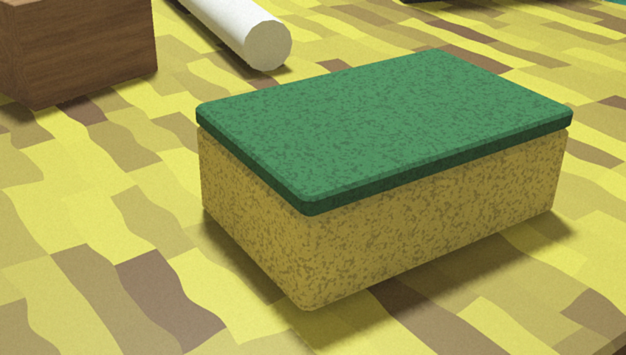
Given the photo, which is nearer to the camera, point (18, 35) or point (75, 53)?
point (18, 35)

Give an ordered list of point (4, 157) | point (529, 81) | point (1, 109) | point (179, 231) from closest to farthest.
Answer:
1. point (179, 231)
2. point (4, 157)
3. point (1, 109)
4. point (529, 81)

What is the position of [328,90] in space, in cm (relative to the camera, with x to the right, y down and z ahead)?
(0.5, -2.7, 22.4)

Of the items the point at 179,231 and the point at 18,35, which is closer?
the point at 179,231

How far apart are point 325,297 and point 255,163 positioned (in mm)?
40

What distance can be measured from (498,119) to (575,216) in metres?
0.049

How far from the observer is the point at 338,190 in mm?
173

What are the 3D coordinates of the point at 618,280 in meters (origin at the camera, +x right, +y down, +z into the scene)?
(0.088, 0.030, 0.203)

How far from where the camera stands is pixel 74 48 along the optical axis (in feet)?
0.971

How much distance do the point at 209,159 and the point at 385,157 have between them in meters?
0.057

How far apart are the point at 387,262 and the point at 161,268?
65mm

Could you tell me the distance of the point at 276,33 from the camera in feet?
1.070

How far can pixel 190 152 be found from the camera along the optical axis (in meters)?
0.265

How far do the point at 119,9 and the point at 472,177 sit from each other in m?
0.182

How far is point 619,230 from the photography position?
0.738ft

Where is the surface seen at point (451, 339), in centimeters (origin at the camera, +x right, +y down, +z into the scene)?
(3.5, 4.1, 18.1)

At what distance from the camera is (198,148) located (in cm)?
21.8

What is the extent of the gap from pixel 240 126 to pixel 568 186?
12.2 cm

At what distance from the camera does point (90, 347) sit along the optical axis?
0.176 metres

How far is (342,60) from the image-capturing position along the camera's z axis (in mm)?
350

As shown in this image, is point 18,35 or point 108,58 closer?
point 18,35

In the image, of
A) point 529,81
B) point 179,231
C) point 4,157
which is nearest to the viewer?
point 179,231

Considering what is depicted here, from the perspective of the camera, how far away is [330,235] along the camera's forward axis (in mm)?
178
